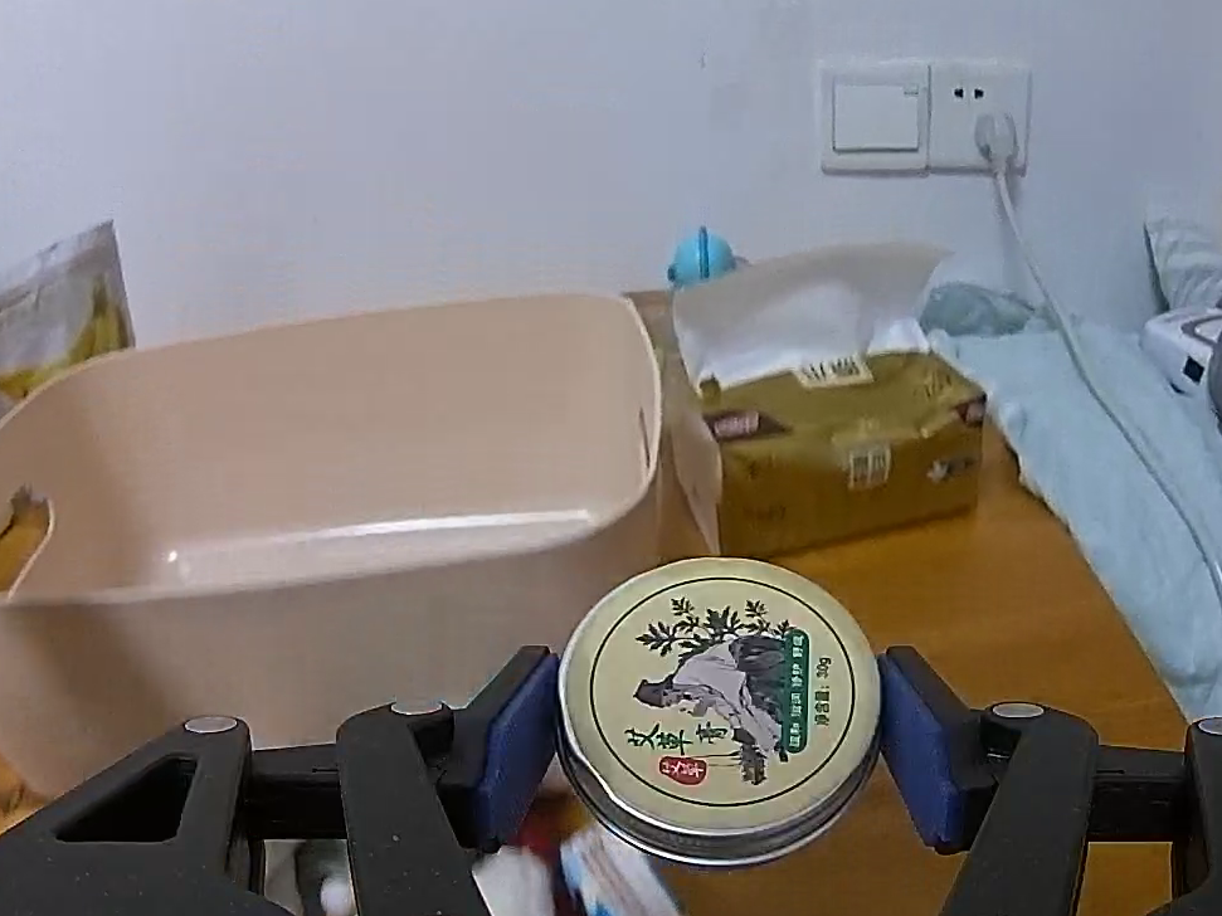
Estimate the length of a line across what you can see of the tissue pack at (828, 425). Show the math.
Physical span ≈ 13.0 cm
Edges: (790, 257), (853, 534)
Apparent span = √((853 − 790)² + (534 − 257)²) = 284 px
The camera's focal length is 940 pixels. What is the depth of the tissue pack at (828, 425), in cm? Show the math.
Distance = focal length × physical span ÷ apparent span = 940 × 13.0 ÷ 284 = 43.0 cm
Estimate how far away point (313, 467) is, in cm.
43.7
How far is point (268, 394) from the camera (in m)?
0.42
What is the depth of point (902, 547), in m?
0.44
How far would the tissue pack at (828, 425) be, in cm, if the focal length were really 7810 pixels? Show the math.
Distance = focal length × physical span ÷ apparent span = 7810 × 13.0 ÷ 284 = 357.5 cm
